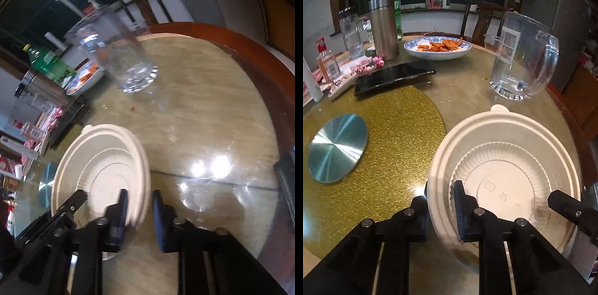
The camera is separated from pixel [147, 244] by 15.9 centimeters.
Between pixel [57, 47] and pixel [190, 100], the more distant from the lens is pixel [57, 47].
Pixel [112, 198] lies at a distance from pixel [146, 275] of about 12.3 centimeters.
